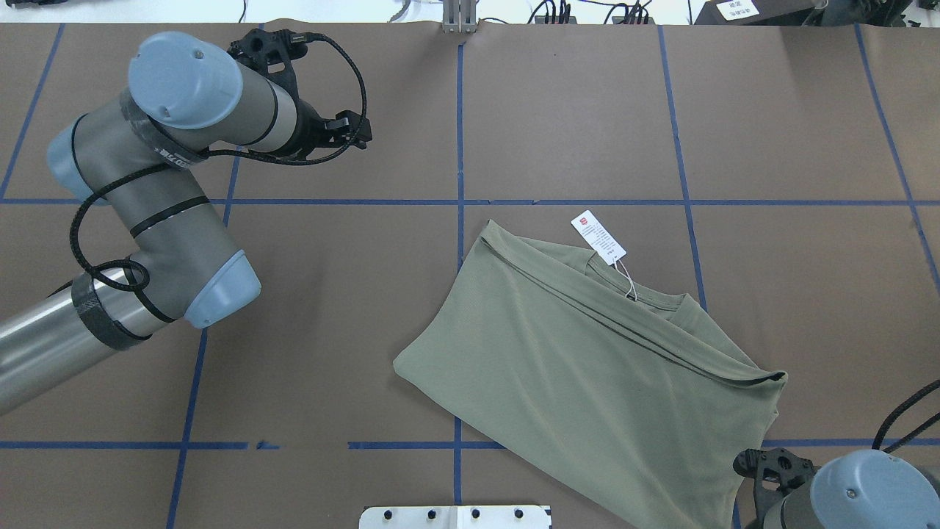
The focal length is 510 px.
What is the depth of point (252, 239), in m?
0.867
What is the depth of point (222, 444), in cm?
75.8
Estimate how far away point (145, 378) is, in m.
0.789
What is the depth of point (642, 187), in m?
0.911
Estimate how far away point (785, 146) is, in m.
0.941
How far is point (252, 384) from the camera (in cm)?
78.7
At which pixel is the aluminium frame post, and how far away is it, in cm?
(459, 16), 99.4 cm
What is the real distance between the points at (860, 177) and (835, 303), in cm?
26.2
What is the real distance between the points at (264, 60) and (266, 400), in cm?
48.5
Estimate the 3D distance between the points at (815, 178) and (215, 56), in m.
0.974
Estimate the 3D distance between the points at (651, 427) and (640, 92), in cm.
61.7
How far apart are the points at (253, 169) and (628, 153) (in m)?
0.679
